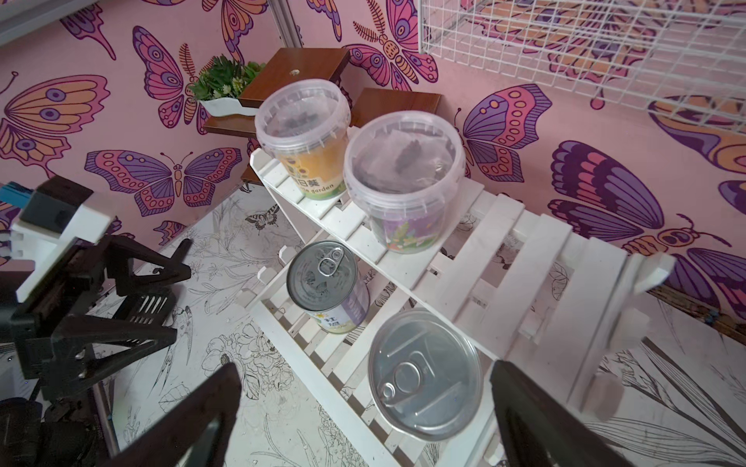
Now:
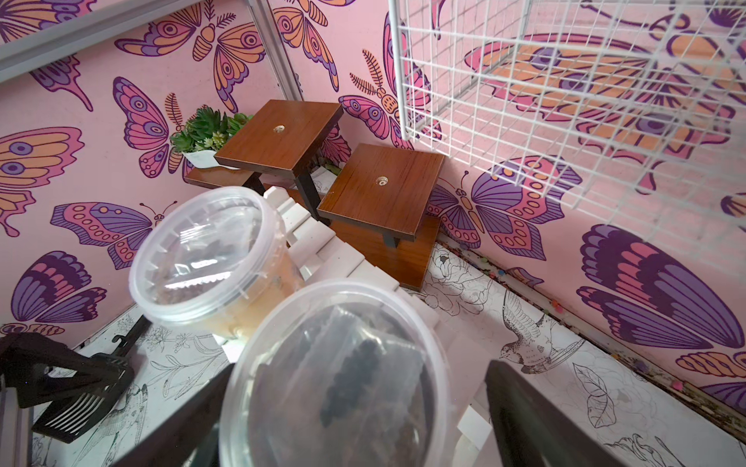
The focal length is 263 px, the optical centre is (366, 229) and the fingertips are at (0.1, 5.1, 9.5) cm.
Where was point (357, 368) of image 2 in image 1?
[410, 151]
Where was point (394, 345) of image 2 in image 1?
[428, 140]
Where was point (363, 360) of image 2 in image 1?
[413, 148]
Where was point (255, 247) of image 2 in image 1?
[337, 110]
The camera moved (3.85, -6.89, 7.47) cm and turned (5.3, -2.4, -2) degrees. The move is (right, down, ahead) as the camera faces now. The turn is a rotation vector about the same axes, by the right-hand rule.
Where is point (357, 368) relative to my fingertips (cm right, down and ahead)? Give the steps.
In image 1: (410, 151)
Lens distortion: small, but non-square pixels can throw off triangulation
Depth ≈ 8.2 cm
Right of the camera ≈ -0.3 cm
Down from the camera ≈ 4.1 cm
Offset = (right, down, depth) − fingertips = (-0.3, 4.1, 8.2) − (0.1, 5.1, 9.5) = (-0.4, -1.0, -1.3) cm
Between the fingers? maybe
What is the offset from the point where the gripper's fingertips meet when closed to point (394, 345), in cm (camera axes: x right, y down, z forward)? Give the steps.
In image 1: (428, 140)
Lens distortion: small, but non-square pixels can throw off triangulation
Depth ≈ 8.2 cm
Right of the camera ≈ 0.9 cm
Down from the camera ≈ 3.4 cm
Offset = (right, down, depth) − fingertips = (0.9, 3.4, 8.2) − (0.1, 5.1, 9.5) = (0.8, -1.7, -1.3) cm
Between the fingers? no
